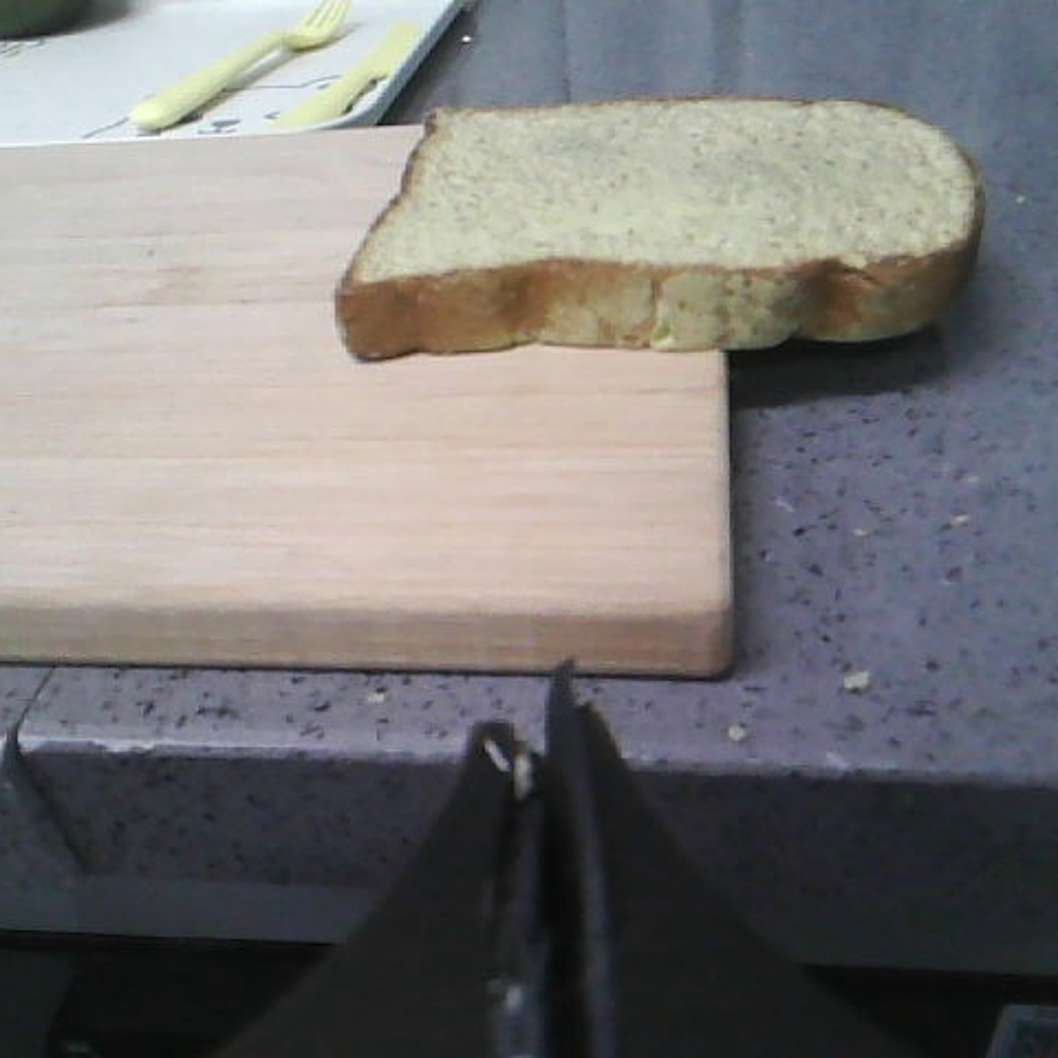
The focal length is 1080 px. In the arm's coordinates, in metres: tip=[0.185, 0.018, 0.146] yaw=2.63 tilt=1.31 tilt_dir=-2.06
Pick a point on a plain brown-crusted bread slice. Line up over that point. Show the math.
Plain brown-crusted bread slice: at (671, 221)
Spot straight below the gripper: (580, 997)
Offset right in the picture ≈ 0.032 m
Offset up in the picture ≈ 0.162 m
Picture right, in the arm's axes = (cos(yaw), sin(yaw)) = (cos(2.63), sin(2.63)) = (-0.872, 0.490)
Picture up, in the arm's axes = (-sin(yaw), cos(yaw)) = (-0.490, -0.872)
Move = offset right × picture right + offset up × picture up = 0.032 × (-0.872, 0.490) + 0.162 × (-0.490, -0.872) = (-0.107, -0.126) m
New position = tip + move = (0.185, 0.018) + (-0.107, -0.126) = (0.078, -0.108) m
Length of the move = √((-0.107)² + (-0.126)²) = 0.165 m
Lined up before the move (within 0.02 m)? 0.165 ≥ 0.02, so no
